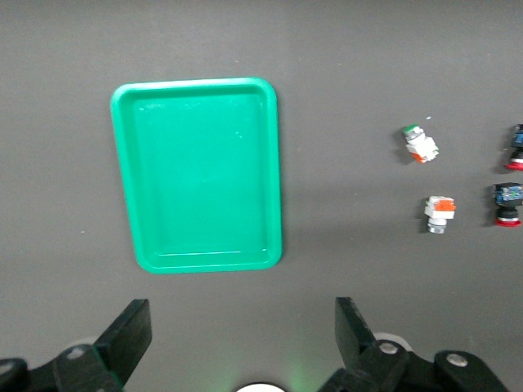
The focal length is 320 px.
From the image, the width of the green tray is estimated at 10.4 in.
